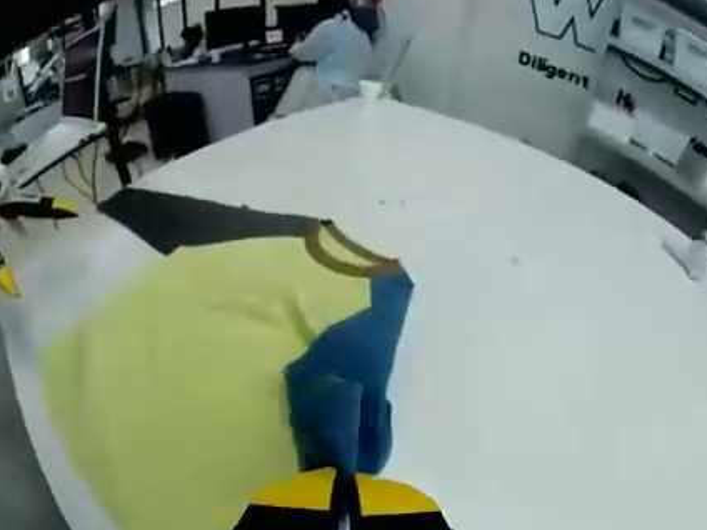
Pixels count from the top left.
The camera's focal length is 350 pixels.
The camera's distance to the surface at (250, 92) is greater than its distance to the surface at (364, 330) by 1.66 m.
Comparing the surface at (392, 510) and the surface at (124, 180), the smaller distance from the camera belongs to the surface at (392, 510).
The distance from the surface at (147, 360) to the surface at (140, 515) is 0.17 m.
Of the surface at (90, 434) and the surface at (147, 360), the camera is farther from the surface at (147, 360).
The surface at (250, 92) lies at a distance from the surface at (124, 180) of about 1.45 m.
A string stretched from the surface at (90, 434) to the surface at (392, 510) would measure 0.33 m.
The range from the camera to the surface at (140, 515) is 0.20 m.
